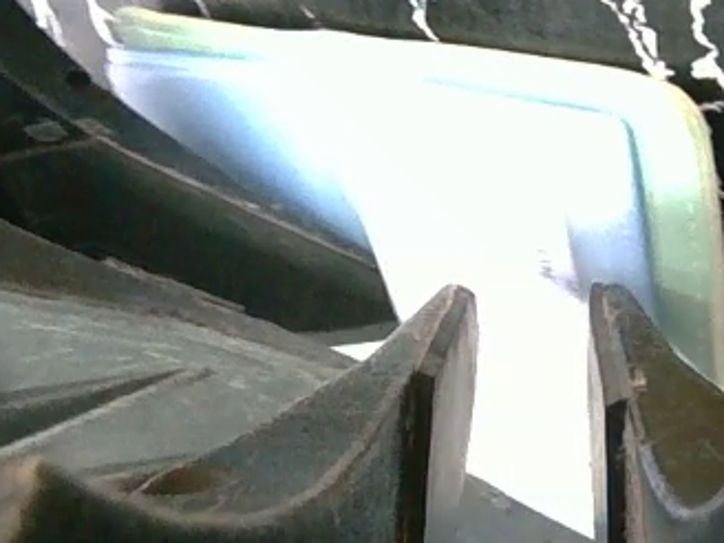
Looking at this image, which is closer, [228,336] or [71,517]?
[71,517]

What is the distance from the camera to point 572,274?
6.25 inches

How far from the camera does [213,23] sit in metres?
0.212

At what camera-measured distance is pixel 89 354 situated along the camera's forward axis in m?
0.176

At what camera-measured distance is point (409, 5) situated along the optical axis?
0.528 ft

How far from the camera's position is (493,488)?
0.803 feet

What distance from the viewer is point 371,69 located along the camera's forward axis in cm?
17.6

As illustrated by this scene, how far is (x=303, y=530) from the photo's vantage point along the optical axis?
6.9cm

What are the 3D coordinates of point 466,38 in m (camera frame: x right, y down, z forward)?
(0.017, -0.038, 0.154)

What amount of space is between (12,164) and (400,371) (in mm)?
119

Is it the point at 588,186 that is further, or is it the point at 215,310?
the point at 215,310

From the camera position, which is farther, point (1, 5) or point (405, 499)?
point (1, 5)

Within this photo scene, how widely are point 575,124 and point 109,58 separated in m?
0.152

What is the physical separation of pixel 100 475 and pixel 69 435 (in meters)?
0.012

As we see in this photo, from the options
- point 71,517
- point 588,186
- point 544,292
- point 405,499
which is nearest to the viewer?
point 71,517

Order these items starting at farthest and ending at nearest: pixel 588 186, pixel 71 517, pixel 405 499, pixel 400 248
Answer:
1. pixel 400 248
2. pixel 588 186
3. pixel 405 499
4. pixel 71 517

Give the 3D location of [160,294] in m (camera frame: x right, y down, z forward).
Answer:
(-0.033, 0.004, 0.177)

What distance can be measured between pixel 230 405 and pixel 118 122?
65mm

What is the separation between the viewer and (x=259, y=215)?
203mm

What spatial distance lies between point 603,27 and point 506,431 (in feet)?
0.330

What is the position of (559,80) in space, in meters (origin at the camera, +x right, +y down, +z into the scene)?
(0.030, -0.029, 0.140)

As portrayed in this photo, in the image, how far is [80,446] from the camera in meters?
0.184

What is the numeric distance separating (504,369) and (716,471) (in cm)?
11.8
